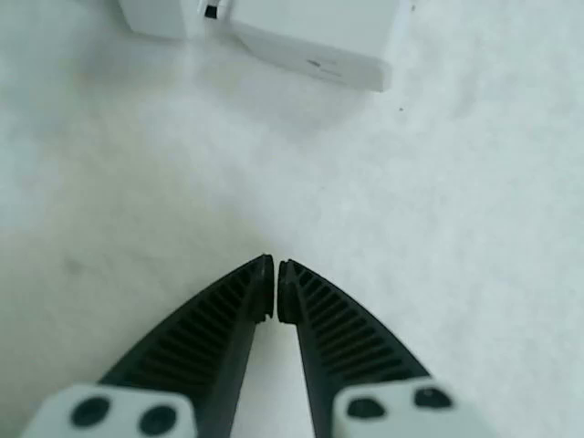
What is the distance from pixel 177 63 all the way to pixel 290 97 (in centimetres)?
4.3

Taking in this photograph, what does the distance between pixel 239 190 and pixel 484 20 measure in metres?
0.110

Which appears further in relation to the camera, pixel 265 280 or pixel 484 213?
pixel 484 213

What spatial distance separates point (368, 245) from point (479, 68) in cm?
7.7

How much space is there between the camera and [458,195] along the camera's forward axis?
5.79 inches

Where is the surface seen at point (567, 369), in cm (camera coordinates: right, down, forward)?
(9.4, 5.2, 13.9)

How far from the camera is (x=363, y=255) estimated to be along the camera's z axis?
0.145 metres

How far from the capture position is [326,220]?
0.479 ft

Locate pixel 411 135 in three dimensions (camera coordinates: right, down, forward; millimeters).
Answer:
(45, -28, 150)

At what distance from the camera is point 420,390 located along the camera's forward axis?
0.078 m

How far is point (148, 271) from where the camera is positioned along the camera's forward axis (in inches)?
5.66

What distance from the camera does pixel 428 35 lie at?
0.504ft

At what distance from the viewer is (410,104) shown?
0.495 ft

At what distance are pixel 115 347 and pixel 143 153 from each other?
6.7cm

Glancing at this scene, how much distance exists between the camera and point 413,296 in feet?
0.468

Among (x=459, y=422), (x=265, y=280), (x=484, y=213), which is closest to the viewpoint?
(x=459, y=422)

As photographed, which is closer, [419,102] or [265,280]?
[265,280]

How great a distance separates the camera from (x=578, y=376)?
0.139 meters

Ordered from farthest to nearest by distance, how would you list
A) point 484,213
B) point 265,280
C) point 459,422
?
point 484,213 → point 265,280 → point 459,422

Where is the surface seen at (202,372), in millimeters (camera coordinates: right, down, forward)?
(-18, 34, 87)

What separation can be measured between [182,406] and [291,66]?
0.120 metres

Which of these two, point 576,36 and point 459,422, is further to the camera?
point 576,36

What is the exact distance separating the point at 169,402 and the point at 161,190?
0.288ft
